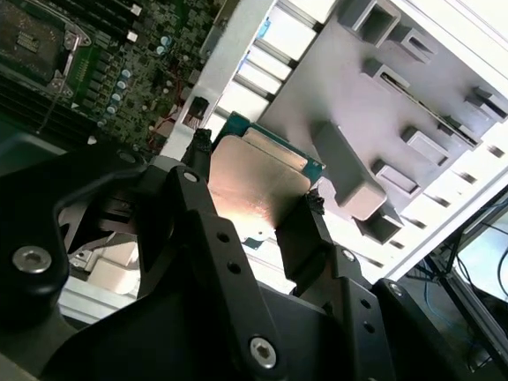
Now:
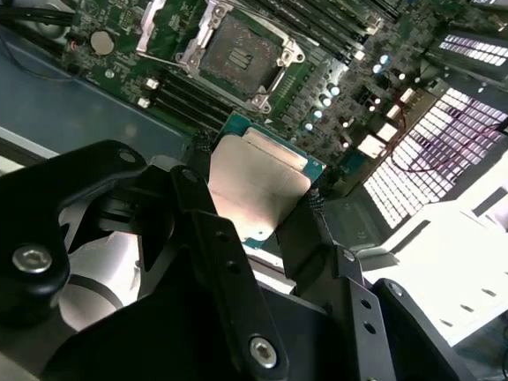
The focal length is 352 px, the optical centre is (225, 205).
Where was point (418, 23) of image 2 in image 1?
[193, 4]
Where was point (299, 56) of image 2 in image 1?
[86, 40]
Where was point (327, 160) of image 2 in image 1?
[145, 144]
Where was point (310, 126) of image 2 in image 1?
[112, 110]
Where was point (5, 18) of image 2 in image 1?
out of view
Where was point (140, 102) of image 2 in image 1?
out of view
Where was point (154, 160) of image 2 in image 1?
on the gripper
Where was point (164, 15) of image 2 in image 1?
out of view
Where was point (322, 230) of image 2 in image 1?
on the gripper
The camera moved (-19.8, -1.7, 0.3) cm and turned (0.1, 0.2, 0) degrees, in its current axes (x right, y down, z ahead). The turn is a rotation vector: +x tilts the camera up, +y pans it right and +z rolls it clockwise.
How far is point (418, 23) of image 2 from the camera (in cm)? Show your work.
Same point in image 1: (193, 4)
Lens distortion: small
Without the rotation = (193, 4) rotated by (-0.1, -0.2, 0) degrees = (192, 5)
Disparity in x = 192 - 418 = -226 px
Pixels from centre = 192 - 225 = -33 px
Depth = (focal length · move right - pixels from centre · move ahead) / disparity = (352 · (-19.8) - (-33) · 0.3) / (-226) = (-6969.6 - (-9.9)) / (-226) = -6959.7 / (-226) = 30.8 cm
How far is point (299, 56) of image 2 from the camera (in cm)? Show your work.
Same point in image 1: (86, 40)
Lens distortion: small
Without the rotation = (86, 40) rotated by (-0.1, -0.2, 0) degrees = (85, 41)
Disparity in x = 85 - 299 = -214 px
Pixels from centre = 85 - 225 = -140 px
Depth = (focal length · move right - pixels from centre · move ahead) / disparity = (352 · (-19.8) - (-140) · 0.3) / (-214) = (-6969.6 - (-42)) / (-214) = -6927.6 / (-214) = 32.4 cm
